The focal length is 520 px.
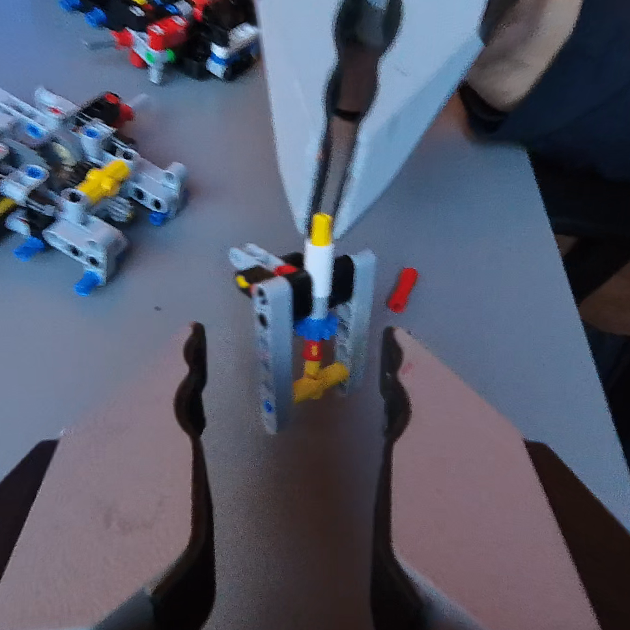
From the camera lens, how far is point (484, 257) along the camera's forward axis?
282mm

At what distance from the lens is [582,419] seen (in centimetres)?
23.6

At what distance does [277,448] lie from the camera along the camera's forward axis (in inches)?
7.16

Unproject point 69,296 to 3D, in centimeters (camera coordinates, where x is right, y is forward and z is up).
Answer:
(-9.1, 19.2, 0.5)

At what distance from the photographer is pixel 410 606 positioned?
2.58 inches

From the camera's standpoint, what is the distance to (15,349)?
0.173 meters

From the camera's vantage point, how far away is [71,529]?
2.80 inches

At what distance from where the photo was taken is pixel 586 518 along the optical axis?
3.00 inches

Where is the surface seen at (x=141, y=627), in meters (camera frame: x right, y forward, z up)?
(-0.022, 0.061, -0.040)

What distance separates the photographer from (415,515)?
0.248 feet

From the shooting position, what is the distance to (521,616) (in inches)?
2.42
